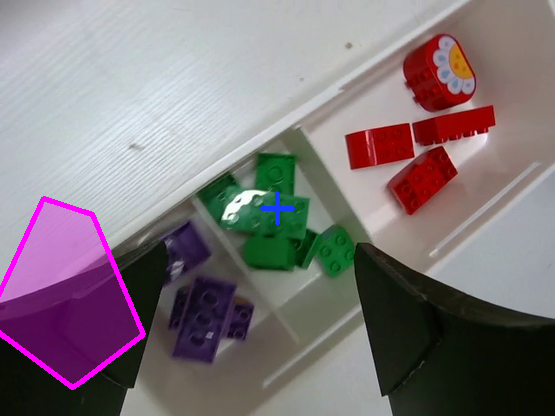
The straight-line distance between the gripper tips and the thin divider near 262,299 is 158 millimeters.
